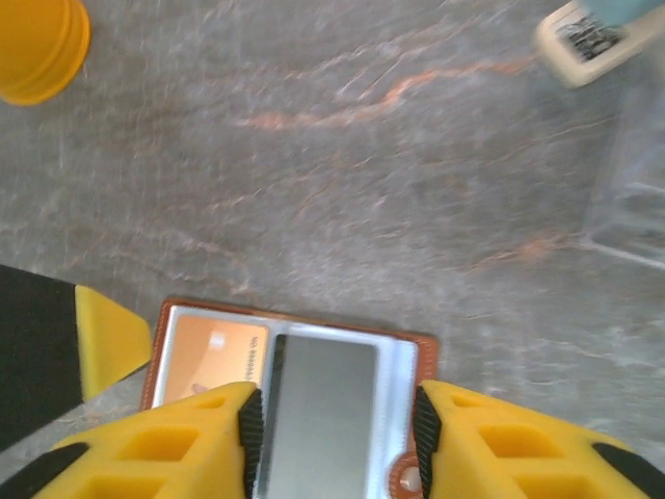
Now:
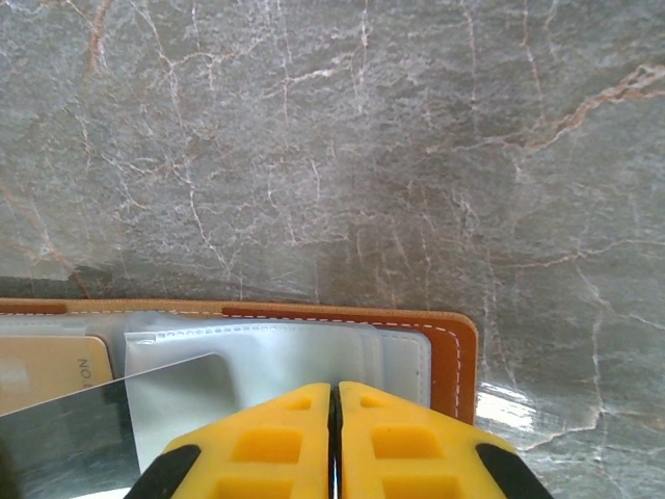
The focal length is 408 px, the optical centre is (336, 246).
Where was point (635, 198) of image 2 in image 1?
[501, 295]
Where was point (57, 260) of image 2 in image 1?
[247, 293]
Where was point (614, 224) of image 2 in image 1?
[494, 305]
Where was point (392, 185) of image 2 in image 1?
[411, 279]
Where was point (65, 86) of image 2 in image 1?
[281, 221]
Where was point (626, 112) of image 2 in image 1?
[496, 265]
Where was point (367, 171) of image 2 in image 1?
[402, 273]
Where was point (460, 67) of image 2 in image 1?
[440, 241]
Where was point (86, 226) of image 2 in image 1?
[269, 279]
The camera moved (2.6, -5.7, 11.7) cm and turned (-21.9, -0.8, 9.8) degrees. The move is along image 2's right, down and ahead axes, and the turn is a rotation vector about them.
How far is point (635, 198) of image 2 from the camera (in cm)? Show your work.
Match in image 1: (501, 295)
Lens distortion: small
Corrected for the turn = (501, 295) rotated by (21.9, 0.8, -9.8) degrees = (507, 105)
Parallax in x = 507 - 635 = -128 px
Pixels from centre = 507 - 336 = 171 px
Depth = (focal length × move right - pixels from centre × move ahead) / parallax = (408 × 2.6 - 171 × 11.7) / (-128) = (1060.8 - 2000.7) / (-128) = -939.9 / (-128) = 7.3 cm
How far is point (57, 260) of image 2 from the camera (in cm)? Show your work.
Match in image 1: (247, 293)
Lens distortion: small
Corrected for the turn = (247, 293) rotated by (21.9, 0.8, -9.8) degrees = (247, 150)
Parallax in x = 247 - 57 = 190 px
Pixels from centre = 247 - 336 = -89 px
Depth = (focal length × move right - pixels from centre × move ahead) / parallax = (408 × 2.6 - (-89) × 11.7) / 190 = (1060.8 - (-1041.3)) / 190 = 2102.1 / 190 = 11.1 cm
